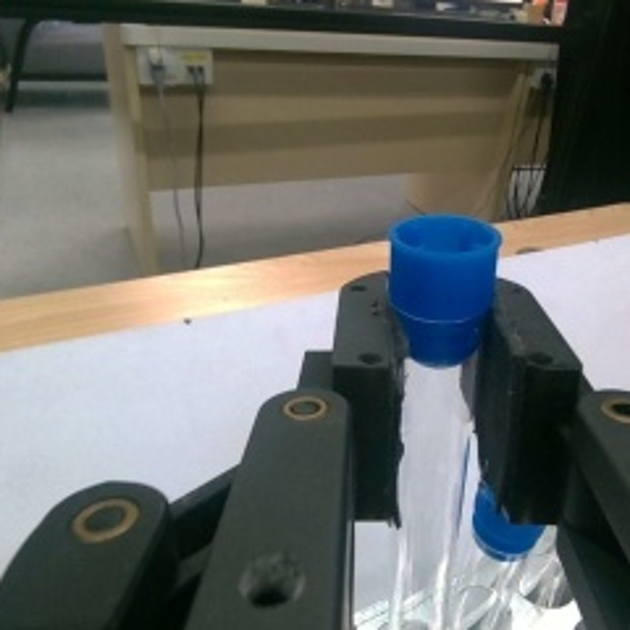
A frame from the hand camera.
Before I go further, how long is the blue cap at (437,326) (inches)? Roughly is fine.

1 in

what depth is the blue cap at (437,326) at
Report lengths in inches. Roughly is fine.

4 in

